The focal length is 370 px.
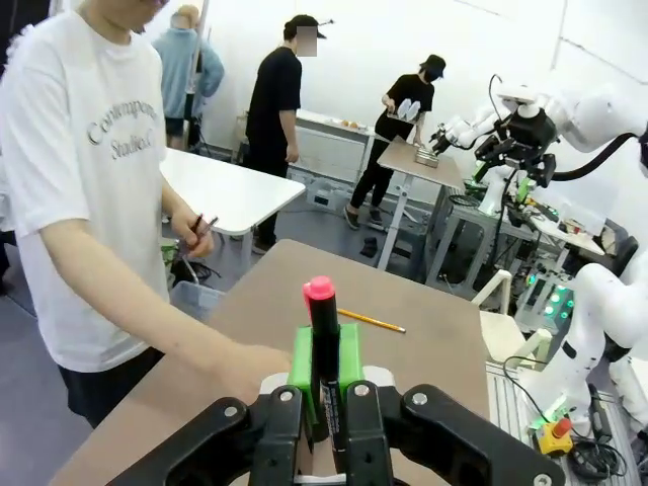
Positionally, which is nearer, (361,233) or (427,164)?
(427,164)

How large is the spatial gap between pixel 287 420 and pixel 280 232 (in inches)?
127.00

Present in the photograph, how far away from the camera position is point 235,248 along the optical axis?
289.0 cm

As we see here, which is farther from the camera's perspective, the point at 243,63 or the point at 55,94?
the point at 243,63

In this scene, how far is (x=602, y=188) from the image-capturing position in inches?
77.58

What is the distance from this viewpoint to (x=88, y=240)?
0.396 m

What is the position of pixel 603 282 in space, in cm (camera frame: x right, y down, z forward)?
(64.3, 7.2, 67.1)

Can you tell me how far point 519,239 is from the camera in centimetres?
244.2

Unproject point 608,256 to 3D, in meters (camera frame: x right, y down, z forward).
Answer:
(2.729, 0.049, 2.797)

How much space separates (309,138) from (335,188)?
0.803 m

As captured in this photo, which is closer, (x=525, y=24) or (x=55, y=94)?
(x=55, y=94)

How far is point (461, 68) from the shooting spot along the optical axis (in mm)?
3508

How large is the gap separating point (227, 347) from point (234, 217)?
755mm

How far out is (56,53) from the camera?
33.7 cm

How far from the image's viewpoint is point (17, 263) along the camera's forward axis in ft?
6.463

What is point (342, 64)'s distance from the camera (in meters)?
3.901

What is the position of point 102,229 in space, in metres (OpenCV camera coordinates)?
(-0.345, -0.035, 0.498)

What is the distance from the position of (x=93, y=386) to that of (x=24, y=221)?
0.405 m

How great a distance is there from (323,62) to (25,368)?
4.127 metres

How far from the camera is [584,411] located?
0.746 m

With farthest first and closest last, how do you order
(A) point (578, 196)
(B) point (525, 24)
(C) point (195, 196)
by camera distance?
(B) point (525, 24)
(A) point (578, 196)
(C) point (195, 196)

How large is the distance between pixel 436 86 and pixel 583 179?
7.086 ft

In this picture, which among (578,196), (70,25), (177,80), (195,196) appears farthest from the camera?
(177,80)
